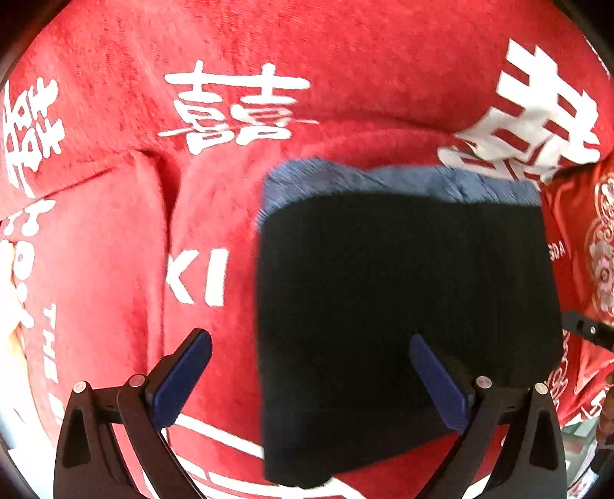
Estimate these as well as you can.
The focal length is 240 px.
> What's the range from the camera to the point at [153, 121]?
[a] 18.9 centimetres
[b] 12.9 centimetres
a
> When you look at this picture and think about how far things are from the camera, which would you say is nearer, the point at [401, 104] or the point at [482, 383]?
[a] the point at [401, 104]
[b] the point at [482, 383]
b
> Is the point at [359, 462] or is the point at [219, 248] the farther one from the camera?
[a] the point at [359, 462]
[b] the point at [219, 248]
b
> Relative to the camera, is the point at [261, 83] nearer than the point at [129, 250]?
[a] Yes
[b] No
a
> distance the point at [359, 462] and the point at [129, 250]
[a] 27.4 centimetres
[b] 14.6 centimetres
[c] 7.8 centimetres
a
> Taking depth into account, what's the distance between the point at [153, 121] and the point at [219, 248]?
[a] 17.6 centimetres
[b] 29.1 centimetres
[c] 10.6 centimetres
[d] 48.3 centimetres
a
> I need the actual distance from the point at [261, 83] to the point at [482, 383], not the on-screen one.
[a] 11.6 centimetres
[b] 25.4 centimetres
b
